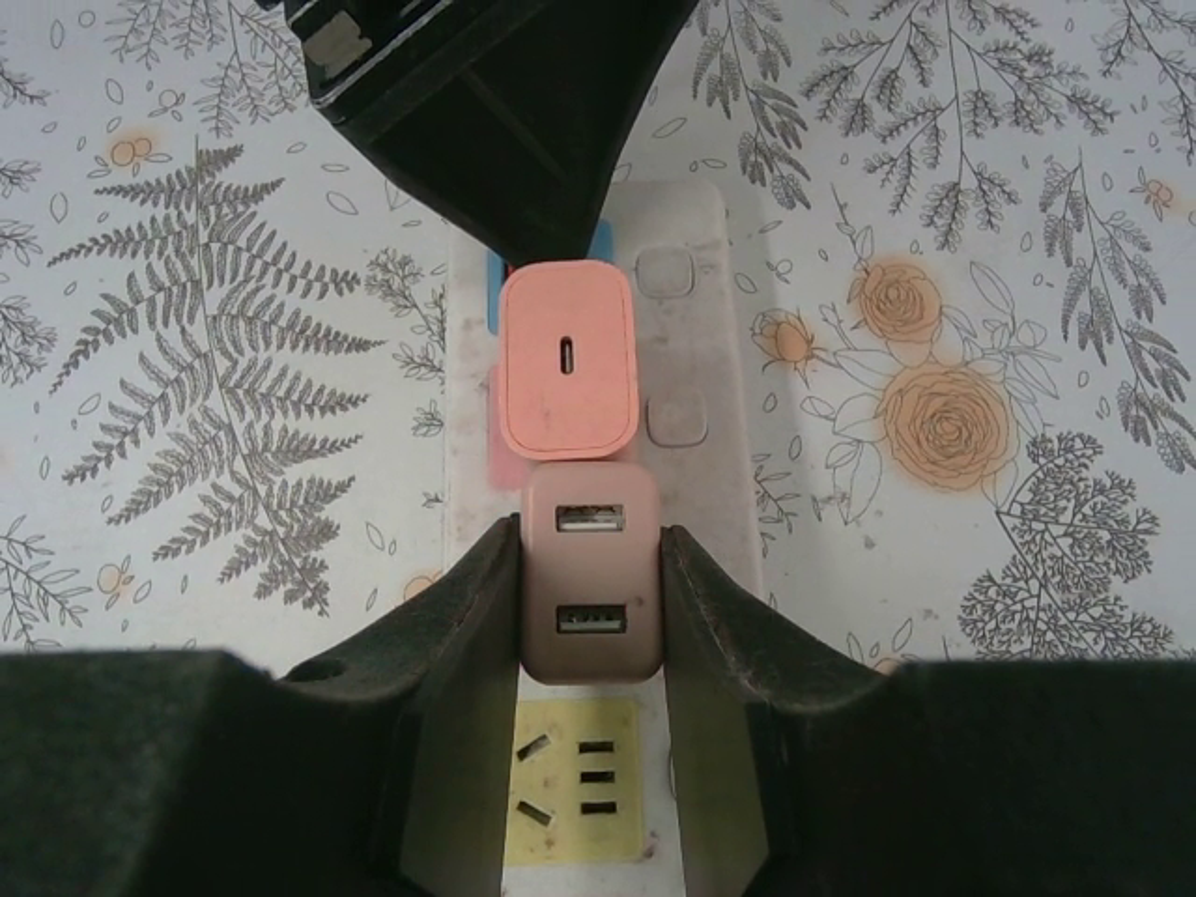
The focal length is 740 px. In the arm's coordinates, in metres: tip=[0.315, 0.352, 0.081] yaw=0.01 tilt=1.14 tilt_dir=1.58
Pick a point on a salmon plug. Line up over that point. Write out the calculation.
Salmon plug: pixel (565, 361)
Where the gripper would land: (593, 540)
Gap right in the picture: about -0.006 m
Gap up in the picture: about 0.034 m
Picture right, in the arm's axes = (cos(yaw), sin(yaw)) = (cos(0.01), sin(0.01)) = (1.000, 0.010)
Picture up, in the arm's axes = (-sin(yaw), cos(yaw)) = (-0.010, 1.000)
Move = gap right * picture right + gap up * picture up = -0.006 * (1.000, 0.010) + 0.034 * (-0.010, 1.000) = (-0.006, 0.034) m
Target = tip + move = (0.315, 0.352) + (-0.006, 0.034) = (0.309, 0.386) m
Length of the move = sqrt((-0.006)^2 + 0.034^2) = 0.035 m
Lined up before the move (within 0.02 m)? 0.035 >= 0.02, so no
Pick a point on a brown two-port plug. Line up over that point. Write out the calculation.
Brown two-port plug: pixel (589, 598)
Where the gripper would land: (593, 540)
Gap right in the picture: about 0.000 m
Gap up in the picture: about -0.012 m
Picture right, in the arm's axes = (cos(yaw), sin(yaw)) = (cos(0.01), sin(0.01)) = (1.000, 0.010)
Picture up, in the arm's axes = (-sin(yaw), cos(yaw)) = (-0.010, 1.000)
Move = gap right * picture right + gap up * picture up = 0.000 * (1.000, 0.010) + (-0.012) * (-0.010, 1.000) = (0.000, -0.012) m
Target = tip + move = (0.315, 0.352) + (0.000, -0.012) = (0.315, 0.340) m
Length of the move = sqrt(0.000^2 + (-0.012)^2) = 0.012 m
Lined up before the move (within 0.02 m)? 0.012 < 0.02, so yes
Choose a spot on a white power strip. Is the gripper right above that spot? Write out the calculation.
White power strip: pixel (720, 507)
Where the gripper would land: (593, 540)
Gap right in the picture: about 0.032 m
Gap up in the picture: about 0.014 m
Picture right, in the arm's axes = (cos(yaw), sin(yaw)) = (cos(0.01), sin(0.01)) = (1.000, 0.010)
Picture up, in the arm's axes = (-sin(yaw), cos(yaw)) = (-0.010, 1.000)
Move = gap right * picture right + gap up * picture up = 0.032 * (1.000, 0.010) + 0.014 * (-0.010, 1.000) = (0.032, 0.014) m
Target = tip + move = (0.315, 0.352) + (0.032, 0.014) = (0.347, 0.366) m
Length of the move = sqrt(0.032^2 + 0.014^2) = 0.035 m
Lined up (within 0.02 m)? 0.035 >= 0.02, so no
